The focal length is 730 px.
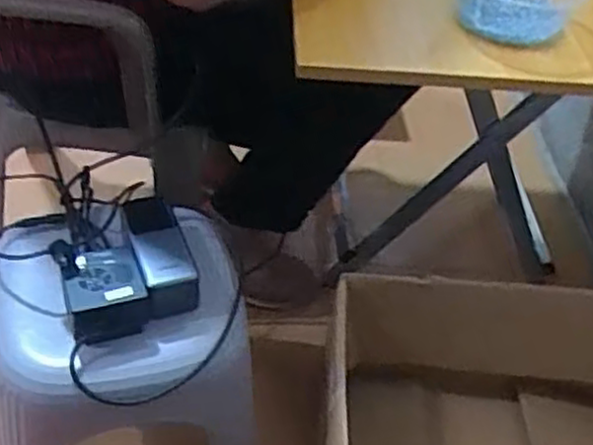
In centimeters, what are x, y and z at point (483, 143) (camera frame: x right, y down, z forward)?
(25.5, -10.7, 101.9)

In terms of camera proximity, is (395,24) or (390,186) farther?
(390,186)

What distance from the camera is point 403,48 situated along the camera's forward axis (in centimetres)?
113.3

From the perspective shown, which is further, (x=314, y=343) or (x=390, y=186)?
(x=390, y=186)

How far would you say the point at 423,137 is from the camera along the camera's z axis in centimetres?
146.9

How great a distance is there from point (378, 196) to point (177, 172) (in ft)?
1.335

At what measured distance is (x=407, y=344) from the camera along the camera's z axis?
0.956m

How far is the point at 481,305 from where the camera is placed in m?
0.916

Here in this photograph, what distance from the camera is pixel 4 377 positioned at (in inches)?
24.30

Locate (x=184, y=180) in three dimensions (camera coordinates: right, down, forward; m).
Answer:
(-0.170, -0.064, 1.091)

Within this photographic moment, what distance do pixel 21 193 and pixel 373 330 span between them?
47.4 cm

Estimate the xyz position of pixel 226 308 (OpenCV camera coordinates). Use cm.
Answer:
(-7.0, 8.5, 71.5)

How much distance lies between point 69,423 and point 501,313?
1.789 ft

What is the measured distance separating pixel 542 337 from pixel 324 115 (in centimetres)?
43.7

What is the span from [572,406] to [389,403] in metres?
0.241

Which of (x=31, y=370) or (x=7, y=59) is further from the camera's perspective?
(x=7, y=59)

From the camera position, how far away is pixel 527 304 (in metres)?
0.914

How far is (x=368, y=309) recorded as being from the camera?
0.909 m

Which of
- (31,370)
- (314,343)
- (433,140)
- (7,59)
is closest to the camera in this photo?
(31,370)

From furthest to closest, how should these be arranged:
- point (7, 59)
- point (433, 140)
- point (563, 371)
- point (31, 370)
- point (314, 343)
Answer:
point (433, 140)
point (314, 343)
point (563, 371)
point (7, 59)
point (31, 370)

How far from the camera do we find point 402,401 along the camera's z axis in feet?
3.306

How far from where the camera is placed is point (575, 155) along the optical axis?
4.527 feet

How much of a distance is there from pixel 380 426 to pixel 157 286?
1.583ft
